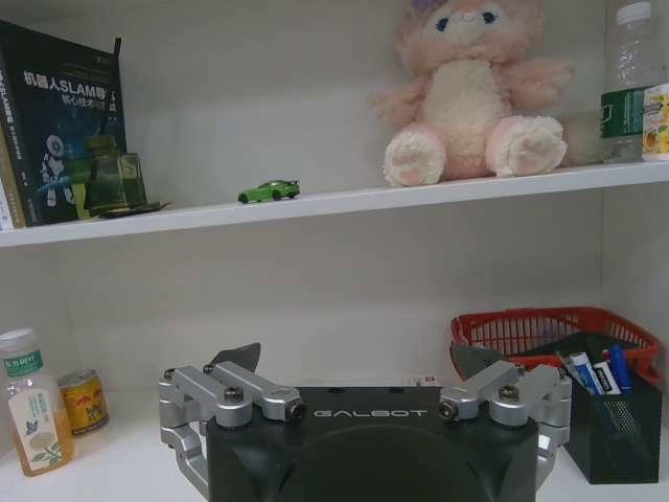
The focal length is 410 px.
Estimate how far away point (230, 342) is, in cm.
76.3
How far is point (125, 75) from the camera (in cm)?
68.5
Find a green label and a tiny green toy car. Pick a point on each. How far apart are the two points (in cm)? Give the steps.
Green label: pixel (24, 364), depth ≈ 56.3 cm
Tiny green toy car: pixel (270, 191), depth ≈ 50.5 cm
Difference across the image ≈ 41.9 cm
Depth difference = 56.3 - 50.5 = 5.8 cm
Total distance = sqrt(difference across the image^2 + depth difference^2) = sqrt(41.9^2 + 5.8^2) = 42.3 cm
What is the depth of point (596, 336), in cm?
62.8
